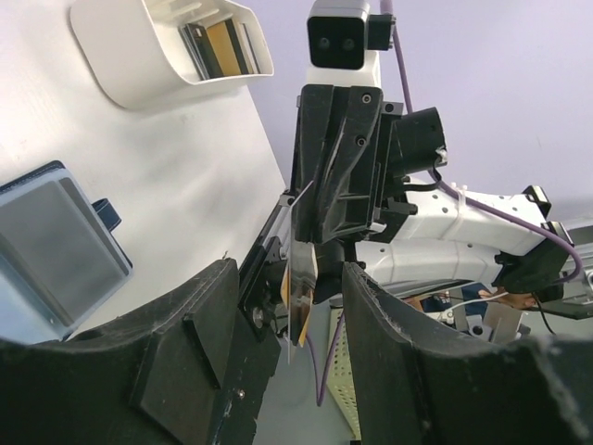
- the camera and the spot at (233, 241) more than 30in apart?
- no
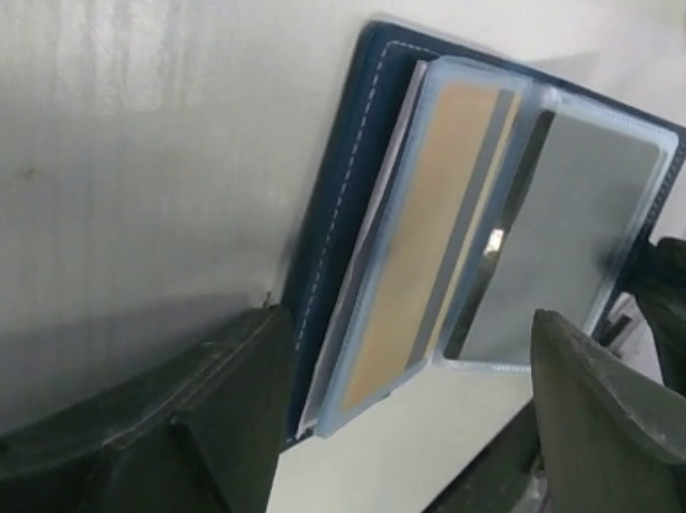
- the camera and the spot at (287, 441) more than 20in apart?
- no
